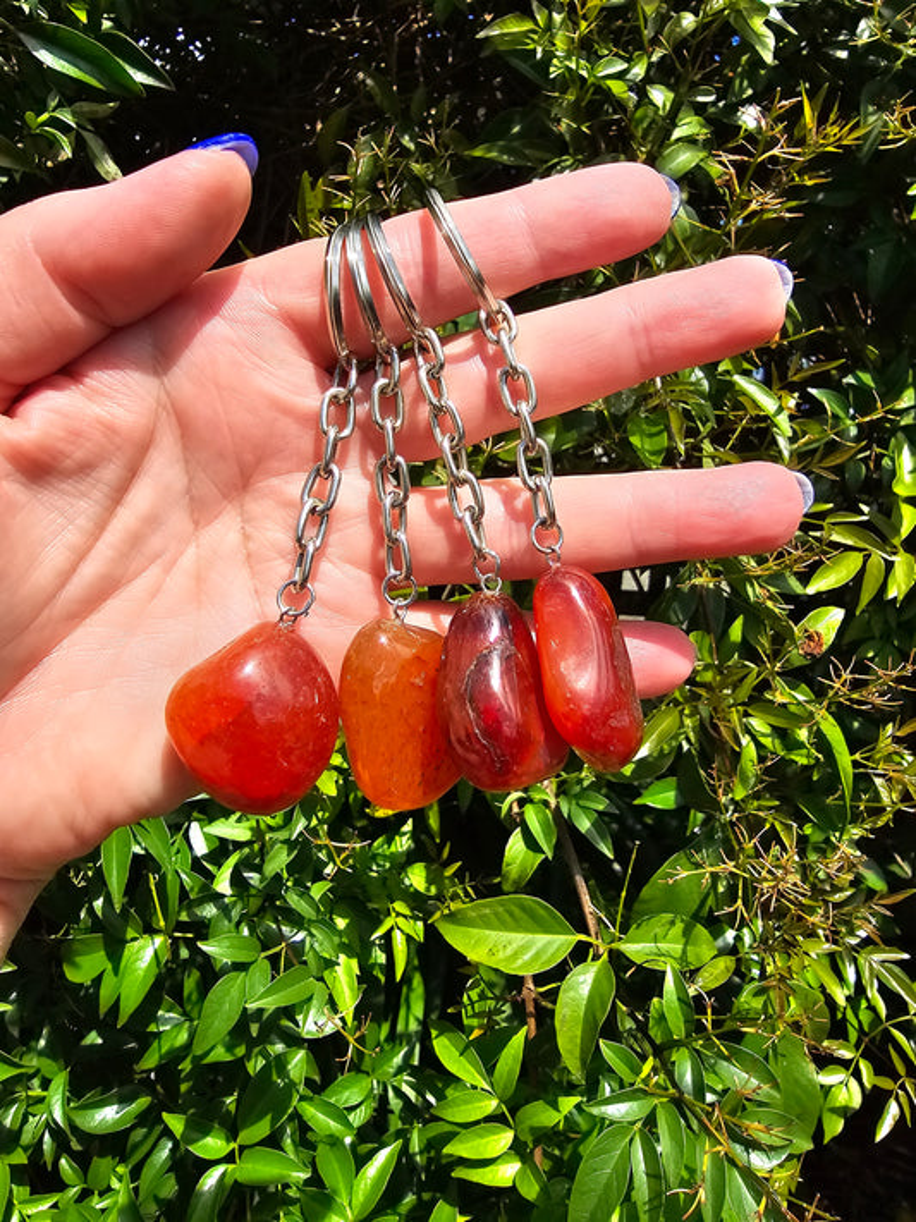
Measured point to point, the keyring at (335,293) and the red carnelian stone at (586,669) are 8.6 cm apart.
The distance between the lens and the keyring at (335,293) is 28.6 cm.
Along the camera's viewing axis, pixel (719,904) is 31.1 cm out.
